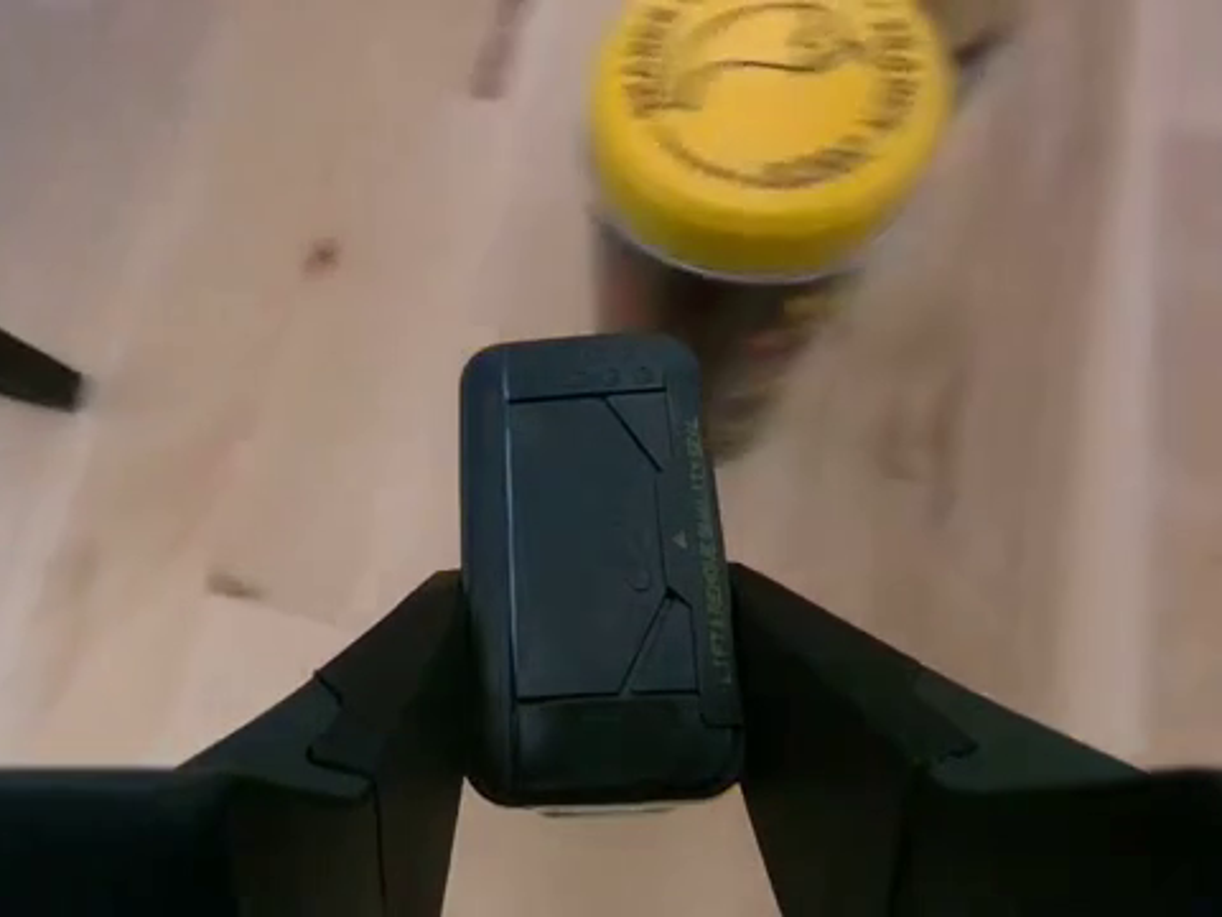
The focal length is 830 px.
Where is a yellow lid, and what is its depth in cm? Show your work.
Position in the image: (767, 110)
Opposite edges: (591, 137), (935, 137)
Size in pixels = 935 - 591 = 344 px
Physical size ≈ 4.5 cm
Depth = focal length * physical size / size in pixels = 830 * 4.5 / 344 = 10.9 cm
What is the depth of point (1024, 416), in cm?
20.1
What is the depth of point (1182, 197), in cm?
21.3
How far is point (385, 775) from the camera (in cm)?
6.6
